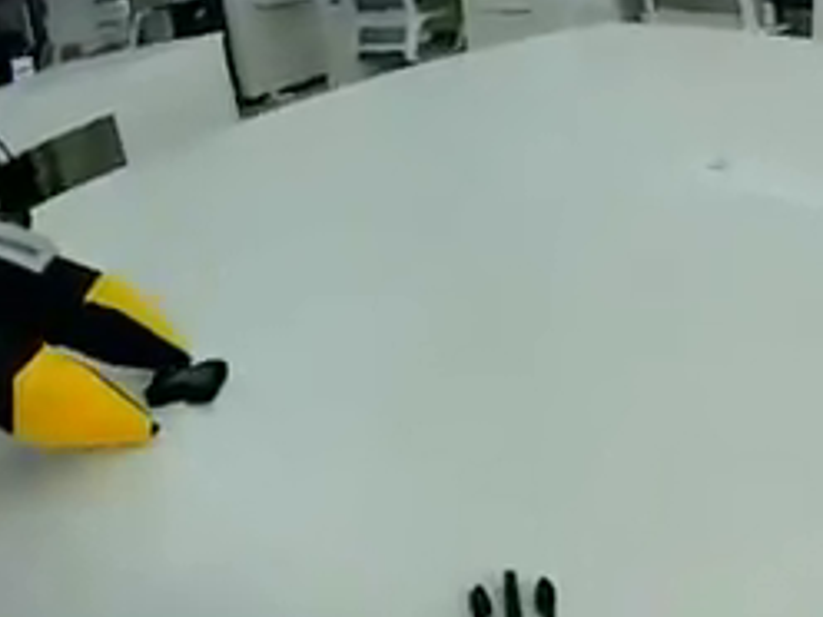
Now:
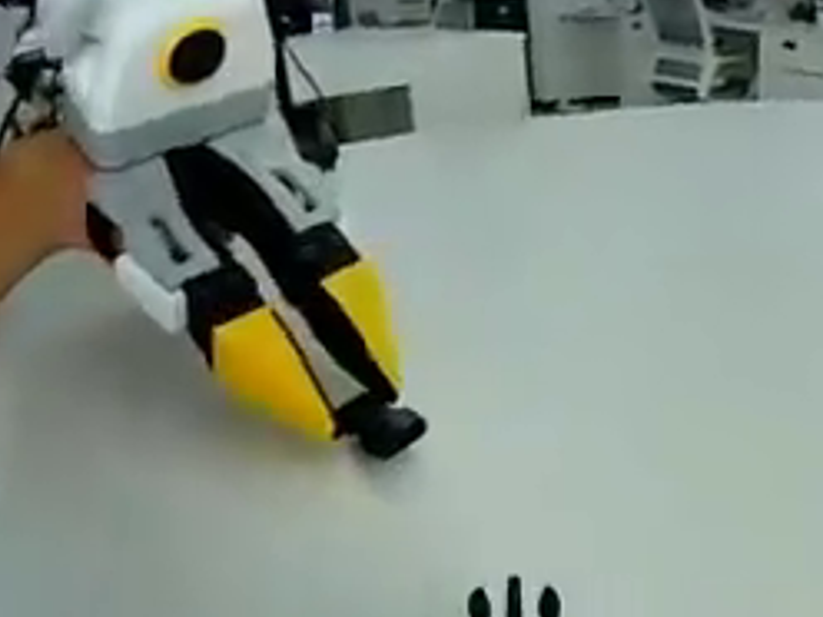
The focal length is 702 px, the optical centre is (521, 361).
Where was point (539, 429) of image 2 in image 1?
[307, 531]
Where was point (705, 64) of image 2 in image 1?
[408, 25]
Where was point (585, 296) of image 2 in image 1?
[323, 332]
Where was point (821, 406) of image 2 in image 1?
[632, 406]
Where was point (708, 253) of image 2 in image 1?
[451, 240]
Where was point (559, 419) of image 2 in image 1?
[327, 511]
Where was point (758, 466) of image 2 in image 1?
[581, 509]
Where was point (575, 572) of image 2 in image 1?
out of view
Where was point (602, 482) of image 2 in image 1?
[401, 588]
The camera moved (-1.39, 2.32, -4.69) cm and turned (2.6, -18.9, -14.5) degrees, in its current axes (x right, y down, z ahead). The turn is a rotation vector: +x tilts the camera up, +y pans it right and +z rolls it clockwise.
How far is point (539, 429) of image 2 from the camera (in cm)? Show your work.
In image 1: (307, 531)
Lens distortion: too large to triangulate
Depth by eye ~ 23.5 cm
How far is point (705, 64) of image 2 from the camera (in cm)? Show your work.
In image 1: (408, 25)
Lens distortion: too large to triangulate
Depth by eye ~ 319.8 cm
